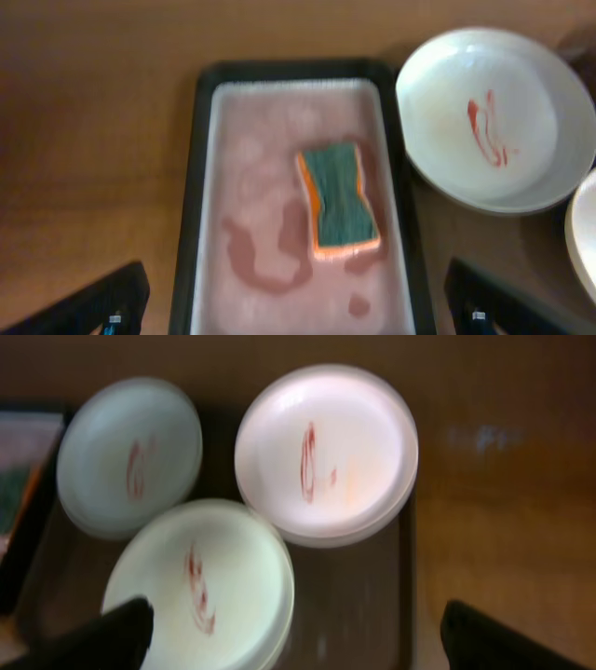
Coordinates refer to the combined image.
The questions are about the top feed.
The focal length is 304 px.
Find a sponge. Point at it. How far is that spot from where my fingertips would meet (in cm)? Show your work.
Where the fingertips would meet: at (296, 275), depth ≈ 9.5 cm
Sponge: at (340, 197), depth ≈ 26.4 cm
Ahead = object depth - fingertip depth = 26.4 - 9.5 = 16.9 cm
Right of the fingertips ≈ 3.7 cm
Down from the fingertips ≈ -0.8 cm
Total distance = √(ahead² + right² + down²) = √(16.9² + 3.7² + (-0.8)²) = 17.3 cm
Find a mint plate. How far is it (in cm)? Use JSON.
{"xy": [484, 117], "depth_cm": 30.8}
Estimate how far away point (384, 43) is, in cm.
35.8
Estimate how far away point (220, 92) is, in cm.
32.3
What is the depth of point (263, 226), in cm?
27.1
